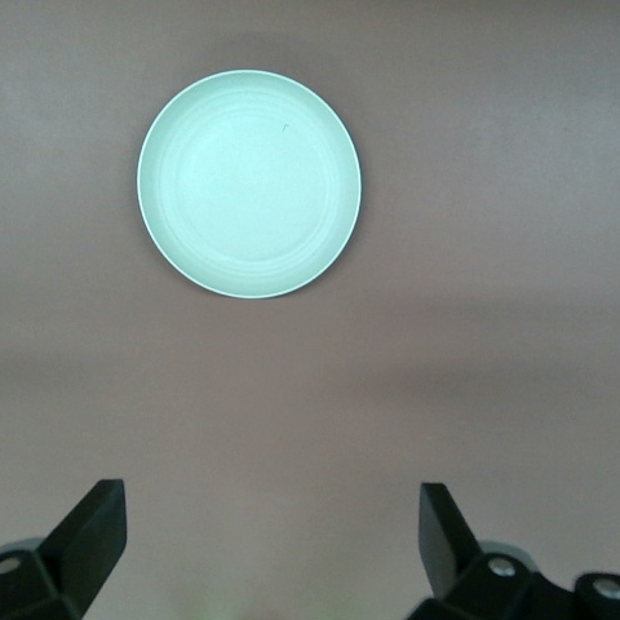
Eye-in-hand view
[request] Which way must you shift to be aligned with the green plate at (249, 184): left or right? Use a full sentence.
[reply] With the gripper as reference, the green plate sits to the left.
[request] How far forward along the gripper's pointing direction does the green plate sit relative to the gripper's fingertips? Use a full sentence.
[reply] Only counting the approach direction, the green plate is forward of the fingertip plane by 38.3 cm.
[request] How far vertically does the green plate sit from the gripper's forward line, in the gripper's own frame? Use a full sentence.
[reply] To bring the jaws onto the green plate vertically in the wrist view, the gripper should travel 15.1 cm up.
